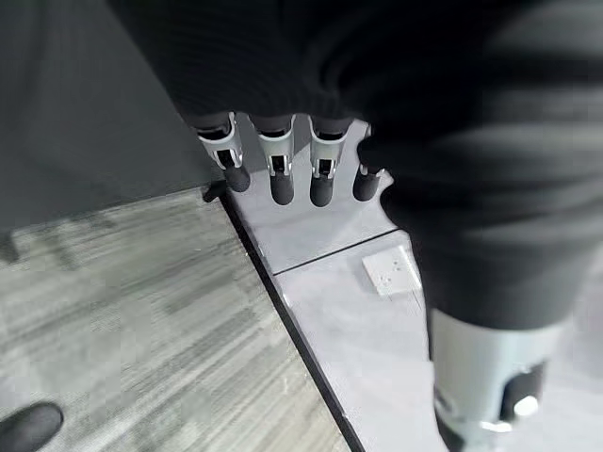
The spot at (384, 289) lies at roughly 582 mm from the camera.
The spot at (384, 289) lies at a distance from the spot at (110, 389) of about 552 mm.
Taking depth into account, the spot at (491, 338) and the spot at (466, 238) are 28 mm apart.
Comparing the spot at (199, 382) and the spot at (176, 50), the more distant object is the spot at (199, 382).
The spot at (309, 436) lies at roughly 793 mm from the camera.
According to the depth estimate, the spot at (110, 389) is 552 mm from the camera.
